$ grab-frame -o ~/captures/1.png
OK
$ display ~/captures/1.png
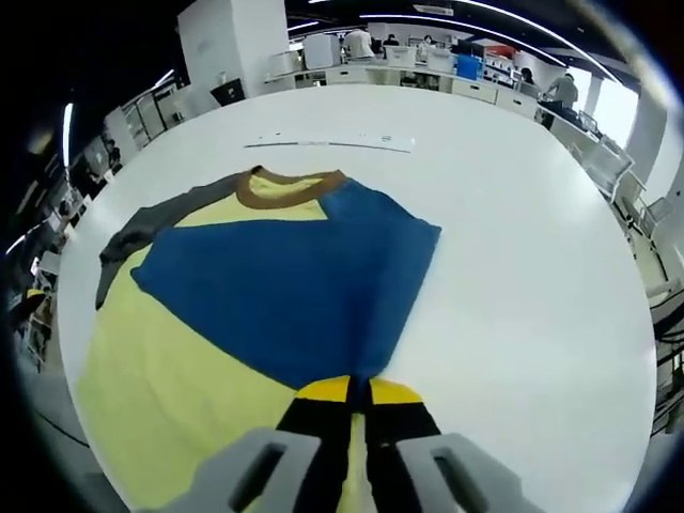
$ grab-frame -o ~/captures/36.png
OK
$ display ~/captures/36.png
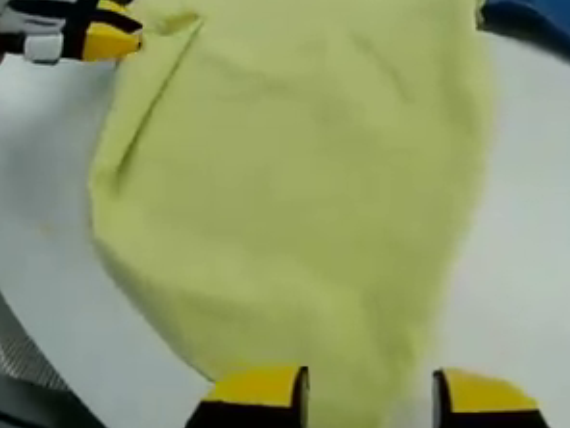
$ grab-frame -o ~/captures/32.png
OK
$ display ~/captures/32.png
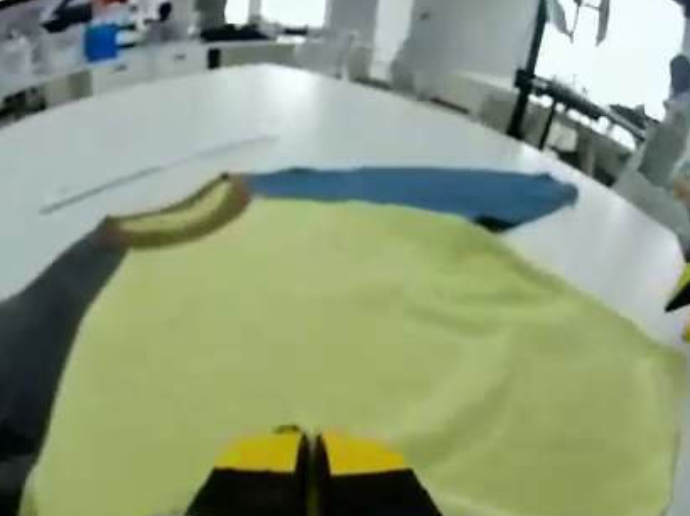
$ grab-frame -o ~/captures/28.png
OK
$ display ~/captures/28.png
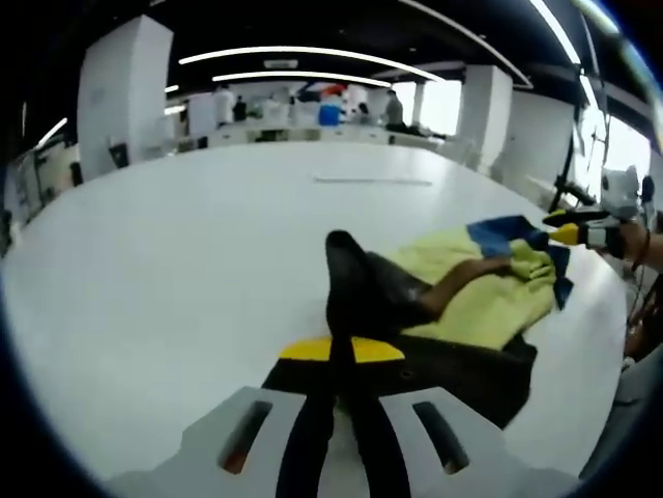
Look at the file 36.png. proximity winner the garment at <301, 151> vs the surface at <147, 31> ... the garment at <301, 151>
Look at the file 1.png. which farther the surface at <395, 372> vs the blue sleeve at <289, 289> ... the blue sleeve at <289, 289>
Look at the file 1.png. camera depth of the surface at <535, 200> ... 20.7 cm
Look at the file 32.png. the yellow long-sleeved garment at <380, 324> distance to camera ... 19.9 cm
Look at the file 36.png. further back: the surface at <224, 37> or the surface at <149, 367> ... the surface at <224, 37>
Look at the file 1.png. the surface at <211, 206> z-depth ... 22.4 cm
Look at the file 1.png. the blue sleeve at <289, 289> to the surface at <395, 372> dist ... 8.6 cm
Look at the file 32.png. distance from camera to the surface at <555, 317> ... 22.5 cm
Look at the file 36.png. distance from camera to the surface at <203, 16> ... 30.6 cm
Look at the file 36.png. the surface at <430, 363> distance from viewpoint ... 13.2 cm
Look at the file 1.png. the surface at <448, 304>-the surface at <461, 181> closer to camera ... the surface at <448, 304>
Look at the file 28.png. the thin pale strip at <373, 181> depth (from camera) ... 45.4 cm
